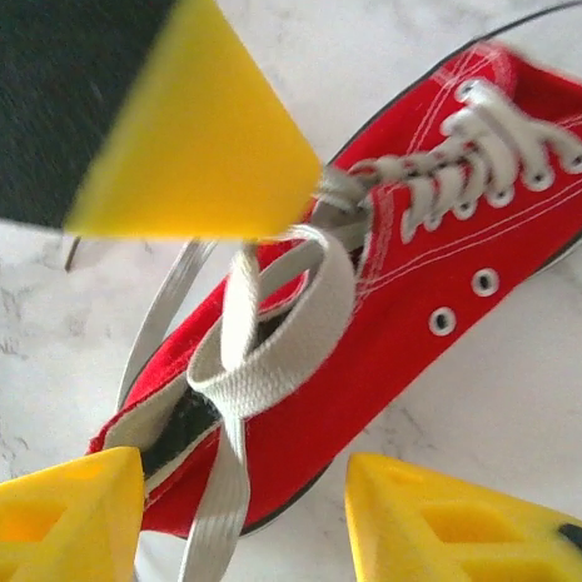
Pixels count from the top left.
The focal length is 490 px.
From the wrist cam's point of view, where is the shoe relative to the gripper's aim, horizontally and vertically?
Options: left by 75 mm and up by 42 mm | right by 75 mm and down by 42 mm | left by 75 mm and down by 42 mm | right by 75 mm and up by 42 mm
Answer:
right by 75 mm and up by 42 mm
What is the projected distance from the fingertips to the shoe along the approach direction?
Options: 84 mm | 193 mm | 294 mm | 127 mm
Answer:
84 mm
